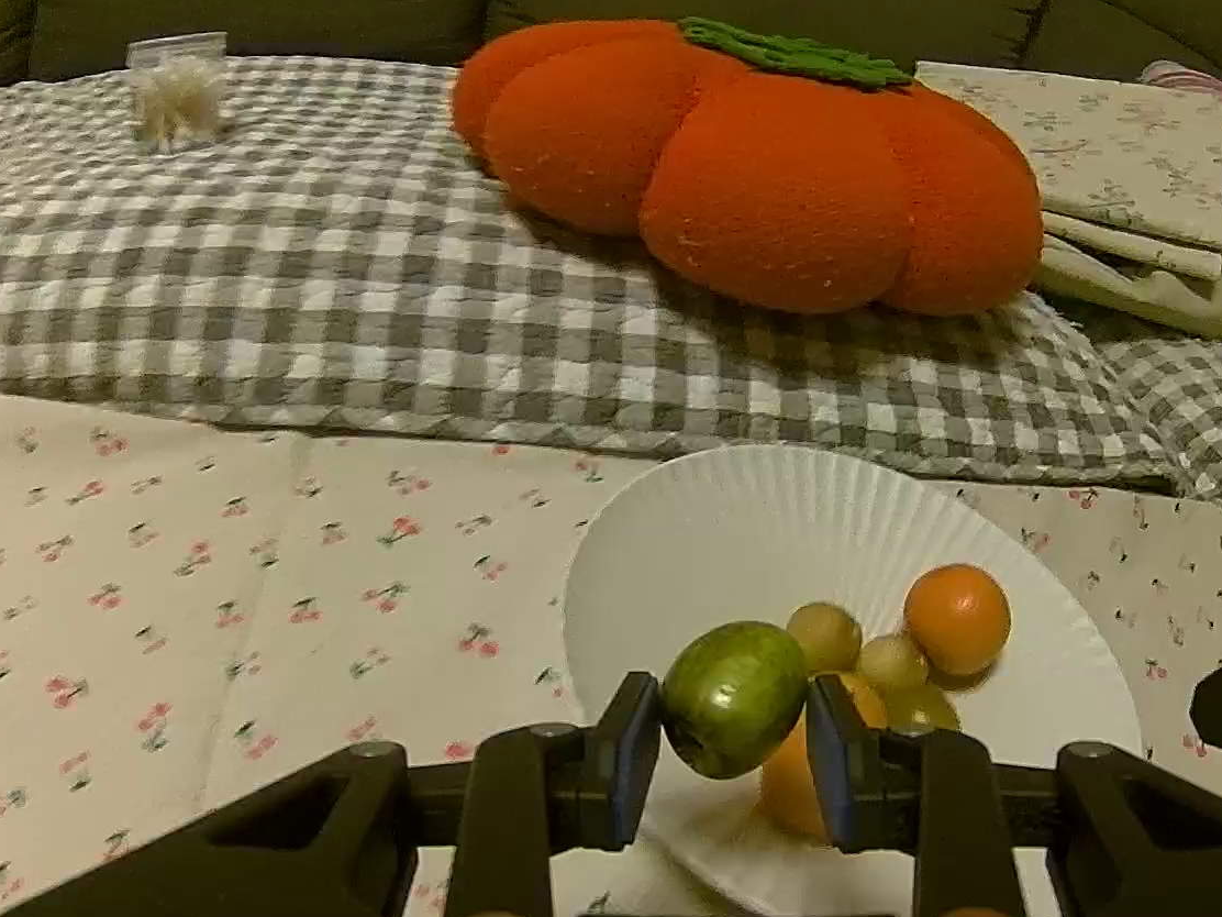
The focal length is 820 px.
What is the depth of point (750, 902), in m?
0.183
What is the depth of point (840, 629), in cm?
28.7
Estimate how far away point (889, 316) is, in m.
0.447
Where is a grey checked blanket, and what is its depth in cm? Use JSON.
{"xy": [326, 265], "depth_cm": 33.8}
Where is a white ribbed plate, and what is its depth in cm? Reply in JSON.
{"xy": [735, 532], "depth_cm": 31.1}
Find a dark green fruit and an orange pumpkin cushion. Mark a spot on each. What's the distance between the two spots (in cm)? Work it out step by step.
Dark green fruit: at (735, 686), depth ~ 14.6 cm
Orange pumpkin cushion: at (785, 190), depth ~ 34.7 cm
Difference in the image plane ~ 17.3 cm
Depth difference = 34.7 - 14.6 = 20.1 cm
Total distance = sqrt(difference in the image plane**2 + depth difference**2) = sqrt(17.3**2 + 20.1**2) = 26.5 cm
